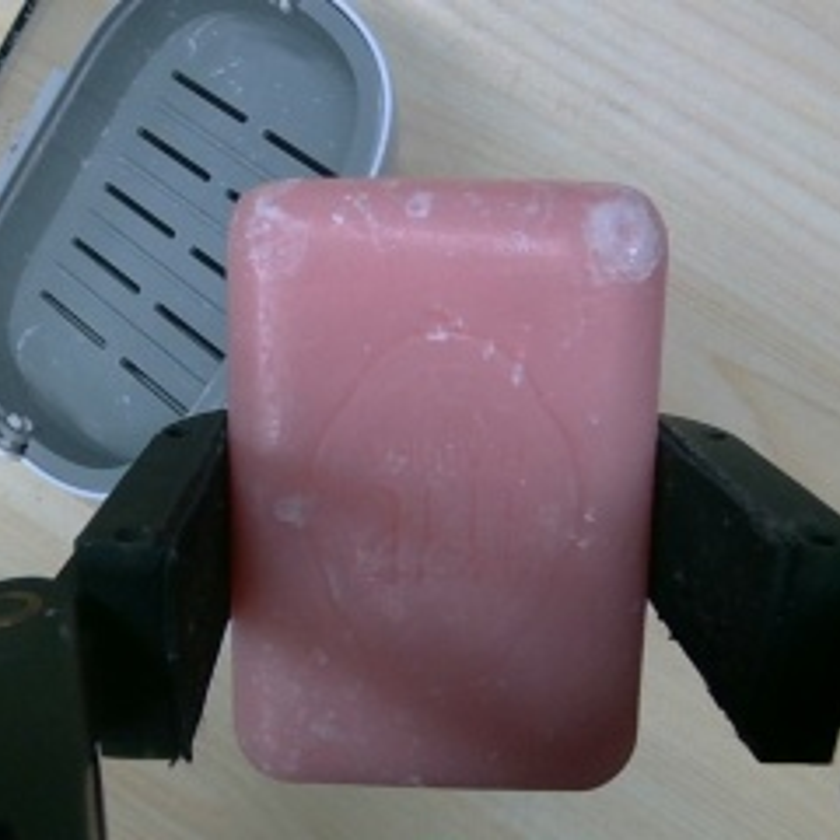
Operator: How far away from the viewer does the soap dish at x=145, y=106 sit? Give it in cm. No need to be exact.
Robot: About 19 centimeters.
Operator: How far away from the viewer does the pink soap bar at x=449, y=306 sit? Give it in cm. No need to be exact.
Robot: About 8 centimeters.
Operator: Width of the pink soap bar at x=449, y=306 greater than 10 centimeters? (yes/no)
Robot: No.
